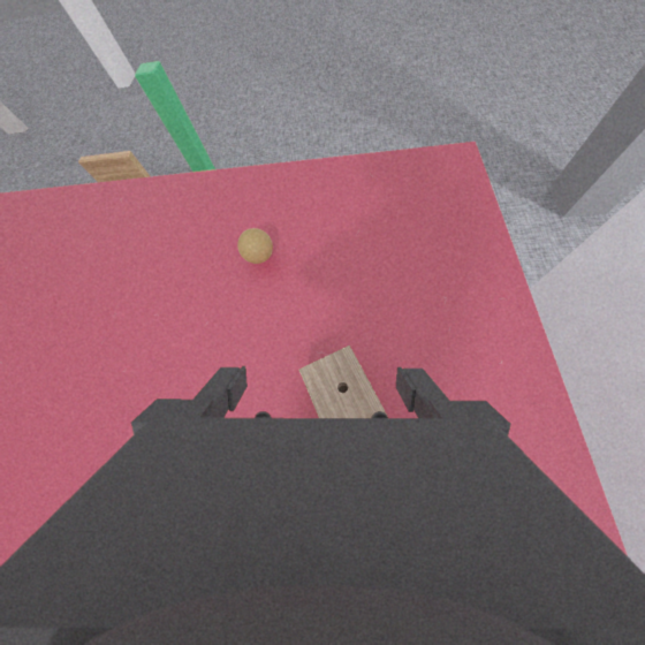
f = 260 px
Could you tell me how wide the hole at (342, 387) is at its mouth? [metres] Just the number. 0.009
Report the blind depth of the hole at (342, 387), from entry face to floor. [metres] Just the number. 0.015
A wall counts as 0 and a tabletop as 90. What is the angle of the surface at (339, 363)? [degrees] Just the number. 90
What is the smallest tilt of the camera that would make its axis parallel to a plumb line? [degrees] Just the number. 25
